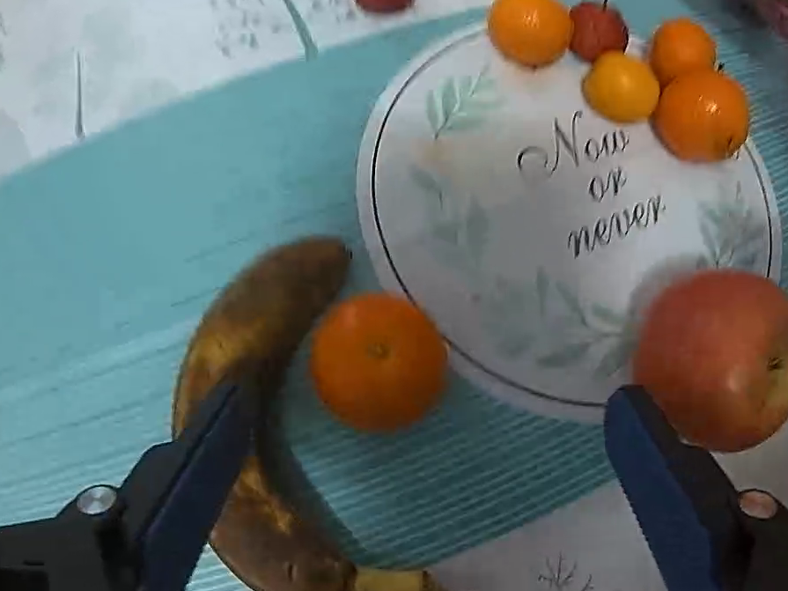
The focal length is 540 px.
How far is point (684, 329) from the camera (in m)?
0.16
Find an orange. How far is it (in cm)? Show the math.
Position in the image: (378, 354)
Endpoints: (378, 293), (378, 431)
Size in the image = 431 - 293 = 138 px
True size ≈ 4.4 cm
Distance = focal length × true size / size in the image = 540 × 4.4 / 138 = 17.2 cm
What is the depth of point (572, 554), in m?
0.17
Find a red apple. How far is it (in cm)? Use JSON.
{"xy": [720, 358], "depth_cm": 14.7}
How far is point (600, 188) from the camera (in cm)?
22.8
